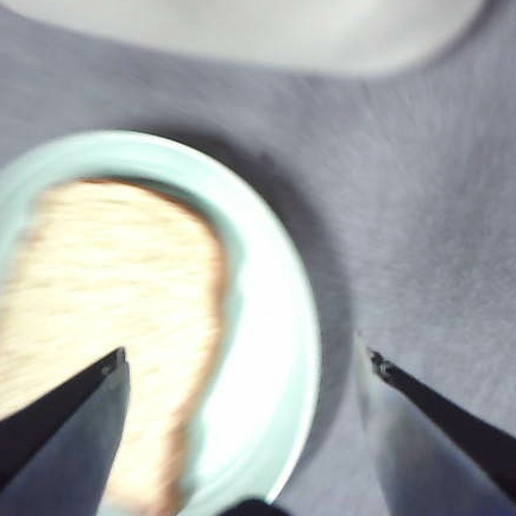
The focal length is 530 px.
Taking horizontal pixel position as a number rising toward the right, does the bread at (111, 320) score higher than the toaster at (247, 17)?
=> No
With the photo rotated by one half turn, is the toaster at (247, 17) to the right or left of the bread at (111, 320)?
=> Left
